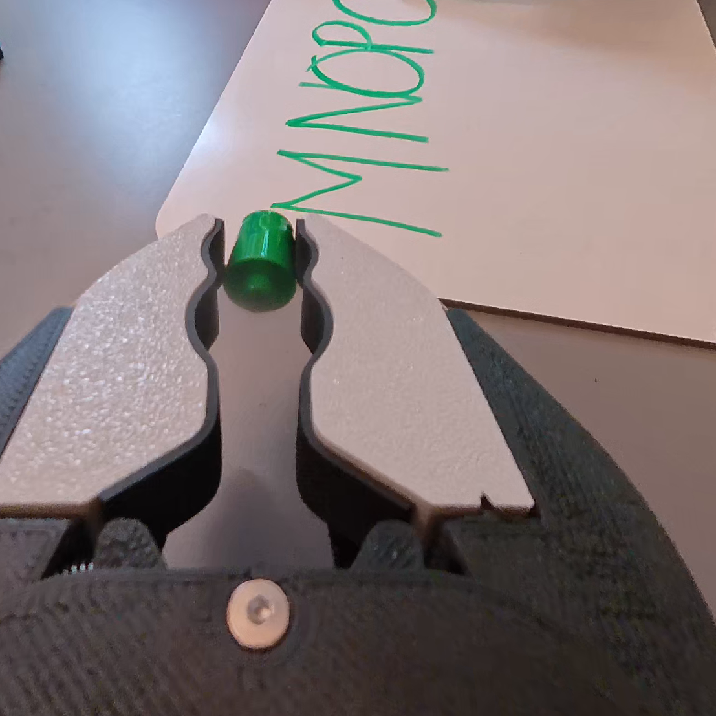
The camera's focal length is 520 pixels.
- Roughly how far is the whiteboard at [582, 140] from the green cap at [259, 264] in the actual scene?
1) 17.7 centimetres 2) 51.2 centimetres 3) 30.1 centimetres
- 1
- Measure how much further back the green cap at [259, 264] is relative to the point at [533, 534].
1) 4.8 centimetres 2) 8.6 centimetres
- 1
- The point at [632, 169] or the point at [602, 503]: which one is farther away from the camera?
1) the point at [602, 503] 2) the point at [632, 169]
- 2
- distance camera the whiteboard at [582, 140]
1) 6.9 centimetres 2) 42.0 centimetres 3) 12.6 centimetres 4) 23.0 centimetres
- 4
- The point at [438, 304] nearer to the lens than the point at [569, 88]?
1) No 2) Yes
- 2
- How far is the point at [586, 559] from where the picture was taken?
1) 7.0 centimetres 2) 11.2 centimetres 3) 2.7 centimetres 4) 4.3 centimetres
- 1
